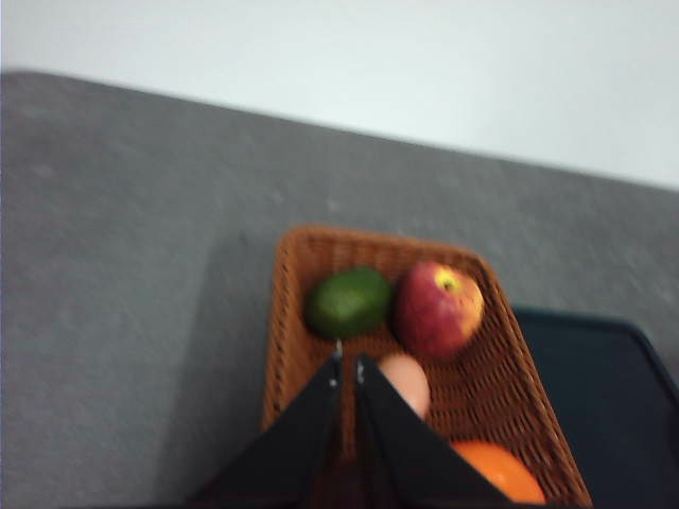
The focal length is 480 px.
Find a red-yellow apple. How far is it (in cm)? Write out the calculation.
Pixel: (439, 301)
Edges: (423, 354), (451, 269)
Span in pixels = √((451 - 423)² + (354 - 269)²) = 89 px
Physical span ≈ 7.4 cm
Distance from the camera = focal length × physical span / span in pixels = 480 × 7.4 / 89 = 39.9 cm
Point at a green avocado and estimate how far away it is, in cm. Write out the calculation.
Pixel: (347, 304)
Edges: (305, 315), (391, 292)
Span in pixels = √((391 - 305)² + (315 - 292)²) = 89 px
Physical span ≈ 7.4 cm
Distance from the camera = focal length × physical span / span in pixels = 480 × 7.4 / 89 = 39.9 cm
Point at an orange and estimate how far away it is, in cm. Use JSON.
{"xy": [493, 461], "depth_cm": 29.2}
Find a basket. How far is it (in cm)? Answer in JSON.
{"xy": [489, 397], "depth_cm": 37.5}
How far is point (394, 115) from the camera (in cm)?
71.4
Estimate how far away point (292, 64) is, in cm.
65.5
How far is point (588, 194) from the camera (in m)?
0.742
